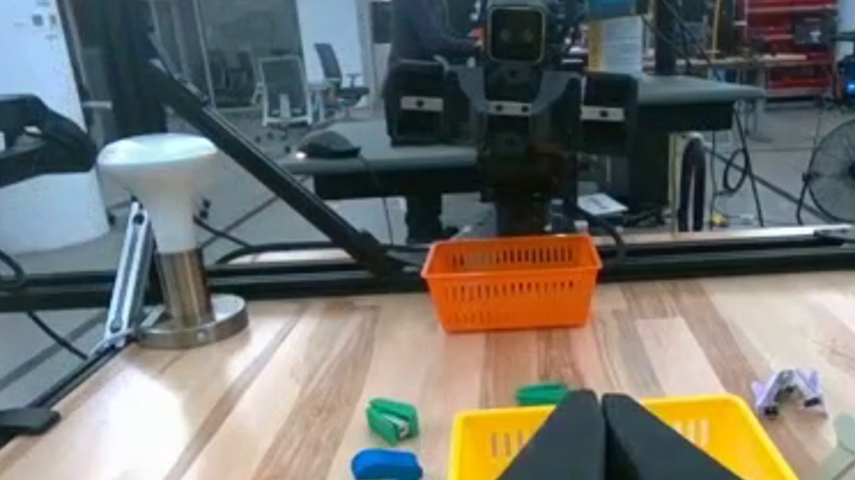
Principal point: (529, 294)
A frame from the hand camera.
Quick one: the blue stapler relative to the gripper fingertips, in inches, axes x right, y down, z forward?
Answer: (-3.6, 3.2, 12.3)
